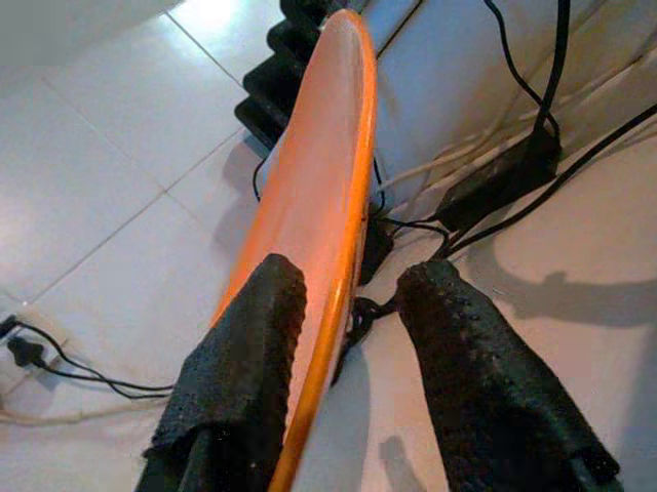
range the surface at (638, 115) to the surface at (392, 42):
22.2 centimeters
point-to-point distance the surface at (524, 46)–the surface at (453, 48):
6.2 centimeters
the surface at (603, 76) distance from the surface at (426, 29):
15.3 centimeters
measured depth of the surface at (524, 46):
33.6 centimeters
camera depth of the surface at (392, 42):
40.6 centimeters
